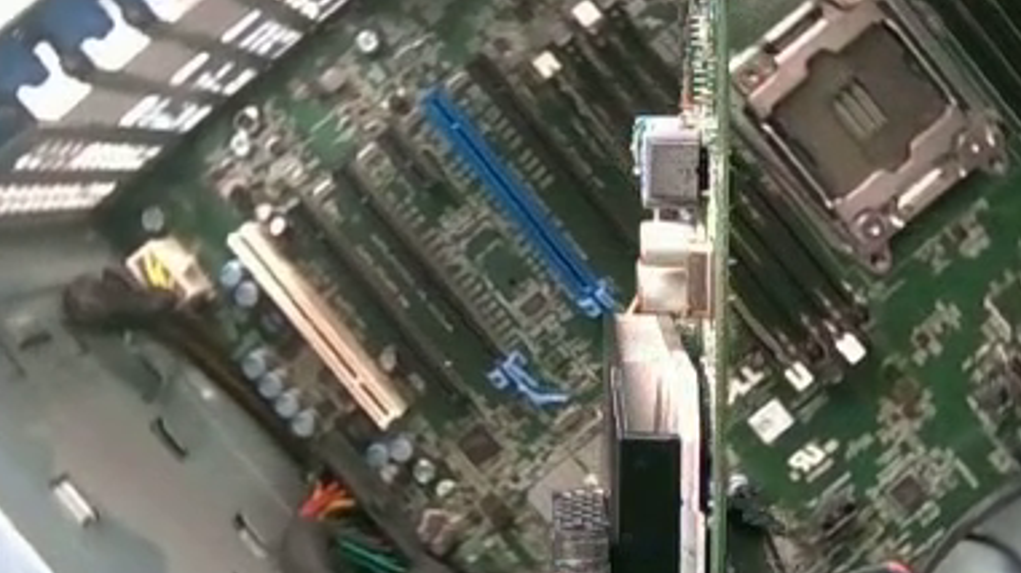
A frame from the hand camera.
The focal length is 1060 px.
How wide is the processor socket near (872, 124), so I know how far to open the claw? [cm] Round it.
9 cm
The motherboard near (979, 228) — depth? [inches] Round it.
15 in
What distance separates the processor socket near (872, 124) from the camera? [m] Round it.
0.38 m
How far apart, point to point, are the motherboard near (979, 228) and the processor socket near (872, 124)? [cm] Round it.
5 cm
